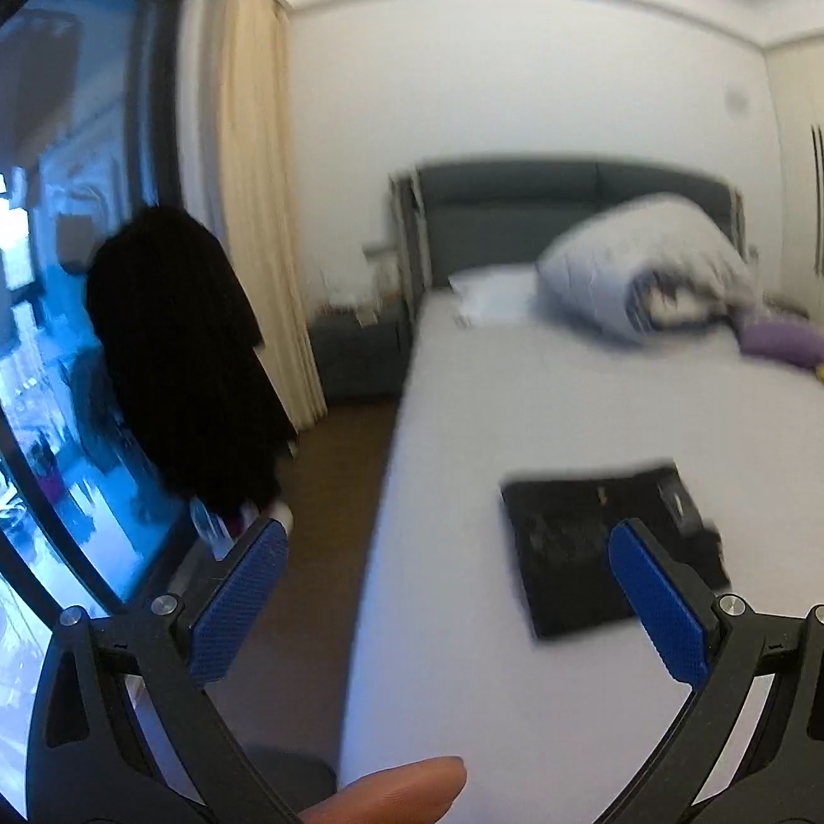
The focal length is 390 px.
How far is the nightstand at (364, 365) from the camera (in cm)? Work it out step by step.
True span ≈ 36.7 cm
Opposite edges: (357, 318), (369, 397)
Span in the image = √((369 − 357)² + (397 − 318)²) = 80 px
Distance = focal length × true span ÷ span in the image = 390 × 36.7 ÷ 80 = 178.9 cm
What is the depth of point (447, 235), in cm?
169.4
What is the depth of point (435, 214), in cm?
166.6
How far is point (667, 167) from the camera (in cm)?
159.0
